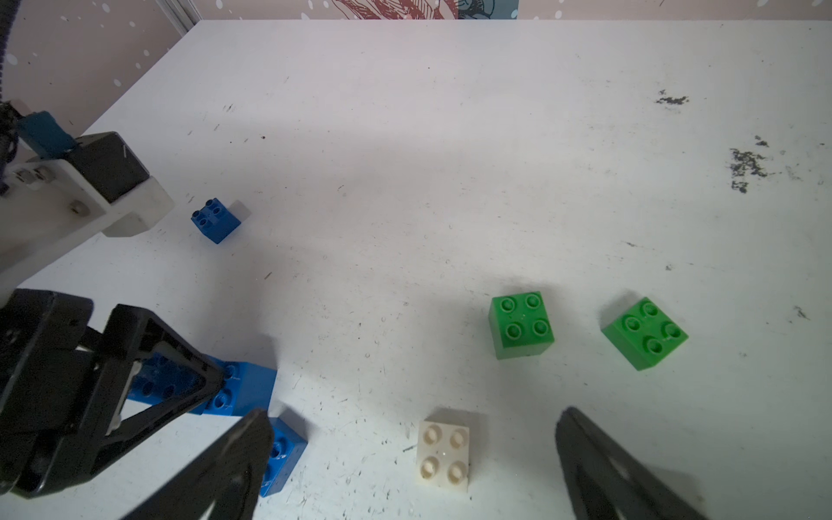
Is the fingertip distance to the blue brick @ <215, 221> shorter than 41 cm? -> Yes
